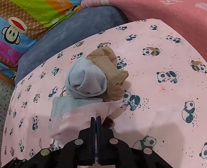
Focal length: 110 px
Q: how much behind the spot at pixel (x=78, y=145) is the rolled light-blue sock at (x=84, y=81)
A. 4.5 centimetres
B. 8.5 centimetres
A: A
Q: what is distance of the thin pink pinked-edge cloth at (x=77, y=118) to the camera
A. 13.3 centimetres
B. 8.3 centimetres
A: A
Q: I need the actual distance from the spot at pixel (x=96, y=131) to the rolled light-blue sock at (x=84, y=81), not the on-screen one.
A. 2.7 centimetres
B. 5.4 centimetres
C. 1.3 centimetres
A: B
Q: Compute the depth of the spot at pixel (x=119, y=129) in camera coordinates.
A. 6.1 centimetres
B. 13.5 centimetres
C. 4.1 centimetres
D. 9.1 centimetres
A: B
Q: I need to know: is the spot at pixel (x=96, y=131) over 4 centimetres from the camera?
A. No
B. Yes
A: B
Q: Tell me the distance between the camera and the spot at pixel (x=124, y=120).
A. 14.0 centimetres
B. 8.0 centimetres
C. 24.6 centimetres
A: A
